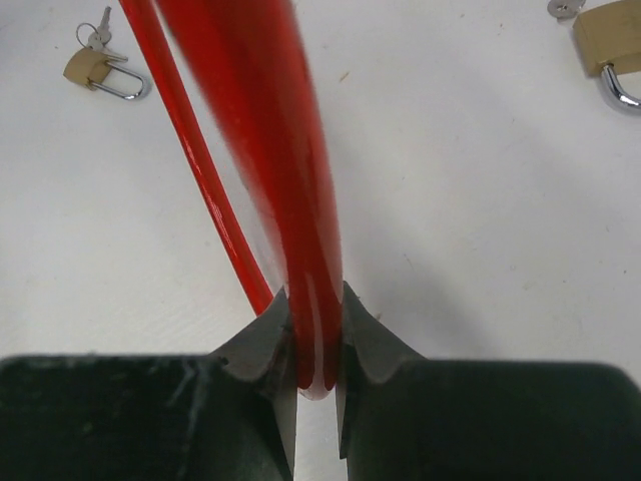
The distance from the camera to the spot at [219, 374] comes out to 4 centimeters.
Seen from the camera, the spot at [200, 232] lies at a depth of 25 centimeters.
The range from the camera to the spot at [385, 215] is 23 centimeters.
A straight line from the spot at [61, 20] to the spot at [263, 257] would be 31 centimeters long.
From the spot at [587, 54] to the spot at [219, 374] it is 29 centimeters.
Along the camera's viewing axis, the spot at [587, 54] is 23 centimeters out.
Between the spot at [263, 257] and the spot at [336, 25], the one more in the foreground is the spot at [263, 257].
